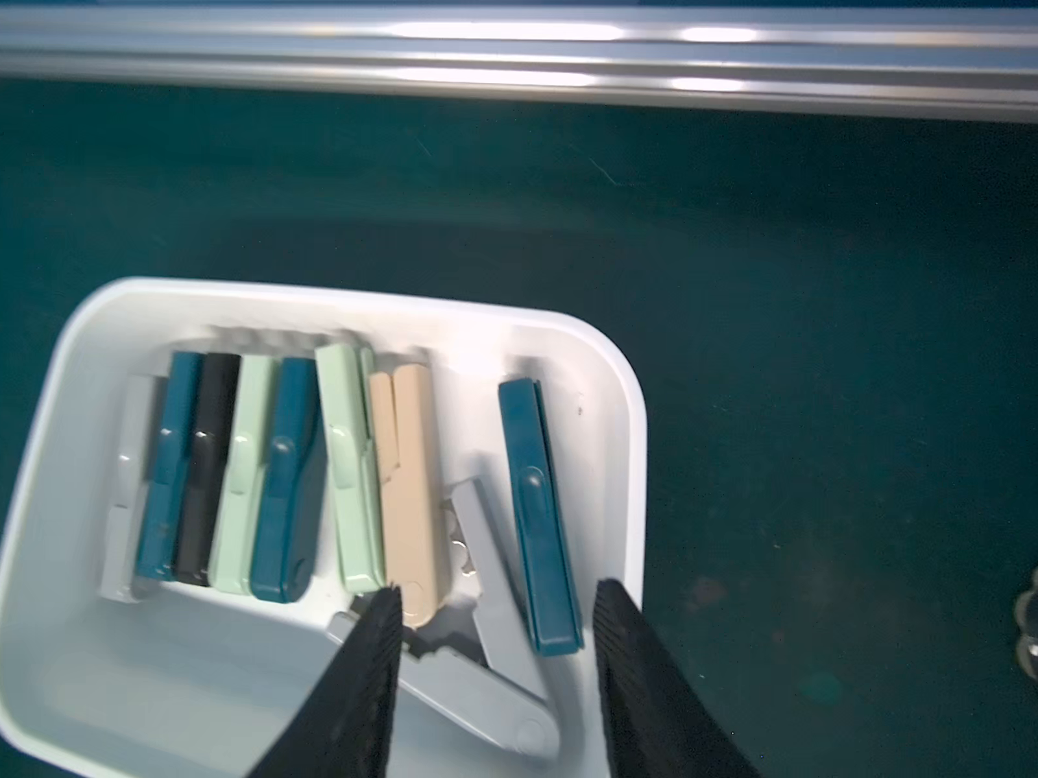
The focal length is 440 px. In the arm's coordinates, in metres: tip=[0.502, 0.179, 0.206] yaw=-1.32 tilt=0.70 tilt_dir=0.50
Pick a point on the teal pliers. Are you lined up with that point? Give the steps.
Teal pliers: pixel (537, 513)
Spot straight below the gripper: (542, 538)
Gap right in the picture: about -0.003 m
Gap up in the picture: about 0.013 m
Picture right, in the arm's axes = (cos(yaw), sin(yaw)) = (cos(-1.32), sin(-1.32)) = (0.248, -0.969)
Picture up, in the arm's axes = (-sin(yaw), cos(yaw)) = (0.969, 0.248)
Move = gap right * picture right + gap up * picture up = -0.003 * (0.248, -0.969) + 0.013 * (0.969, 0.248) = (0.012, 0.006) m
Target = tip + move = (0.502, 0.179) + (0.012, 0.006) = (0.514, 0.185) m
Distance to move = sqrt(0.012^2 + 0.006^2) = 0.013 m
Lined up (within 0.02 m)? 0.013 < 0.02, so yes
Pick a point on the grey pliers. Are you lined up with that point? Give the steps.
Grey pliers: pixel (464, 694)
Spot straight below the gripper: (542, 538)
Gap right in the picture: about -0.045 m
Gap up in the picture: about -0.080 m
Picture right, in the arm's axes = (cos(yaw), sin(yaw)) = (cos(-1.32), sin(-1.32)) = (0.248, -0.969)
Picture up, in the arm's axes = (-sin(yaw), cos(yaw)) = (0.969, 0.248)
Move = gap right * picture right + gap up * picture up = -0.045 * (0.248, -0.969) + (-0.080) * (0.969, 0.248) = (-0.089, 0.024) m
Target = tip + move = (0.502, 0.179) + (-0.089, 0.024) = (0.413, 0.203) m
Distance to move = sqrt((-0.089)^2 + 0.024^2) = 0.092 m
Lined up (within 0.02 m)? 0.092 >= 0.02, so no
